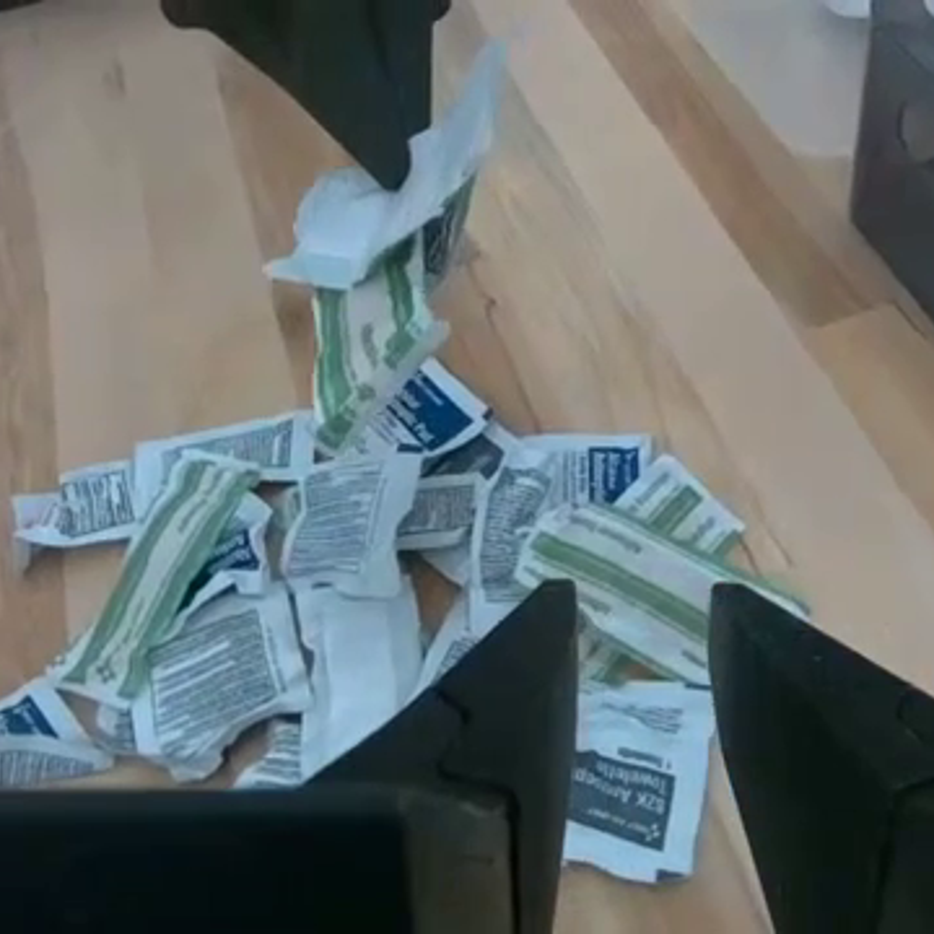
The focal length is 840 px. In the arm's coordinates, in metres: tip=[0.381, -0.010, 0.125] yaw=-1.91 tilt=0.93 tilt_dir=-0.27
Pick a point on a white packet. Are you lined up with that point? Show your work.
White packet: pixel (647, 717)
Where the gripper would land if lowered vertically: (649, 811)
Gap right in the picture ≈ 0.001 m
Gap up in the picture ≈ 0.025 m
Picture right, in the arm's axes = (cos(yaw), sin(yaw)) = (cos(-1.91), sin(-1.91)) = (-0.333, -0.943)
Picture up, in the arm's axes = (-sin(yaw), cos(yaw)) = (0.943, -0.333)
Move = gap right * picture right + gap up * picture up = 0.001 * (-0.333, -0.943) + 0.025 * (0.943, -0.333) = (0.023, -0.009) m
New position = tip + move = (0.381, -0.010) + (0.023, -0.009) = (0.404, -0.019) m
Length of the move = sqrt(0.023^2 + (-0.009)^2) = 0.025 m
Lined up (within 0.02 m)? 0.025 >= 0.02, so no
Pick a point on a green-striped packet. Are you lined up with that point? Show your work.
Green-striped packet: pixel (105, 662)
Where the gripper would land if lowered vertically: (649, 811)
Gap right in the picture ≈ -0.157 m
Gap up in the picture ≈ 0.043 m
Picture right, in the arm's axes = (cos(yaw), sin(yaw)) = (cos(-1.91), sin(-1.91)) = (-0.333, -0.943)
Picture up, in the arm's axes = (-sin(yaw), cos(yaw)) = (0.943, -0.333)
Move = gap right * picture right + gap up * picture up = -0.157 * (-0.333, -0.943) + 0.043 * (0.943, -0.333) = (0.093, 0.134) m
New position = tip + move = (0.381, -0.010) + (0.093, 0.134) = (0.474, 0.124) m
Length of the move = sqrt(0.093^2 + 0.134^2) = 0.163 m
Lined up (within 0.02 m)? 0.163 >= 0.02, so no
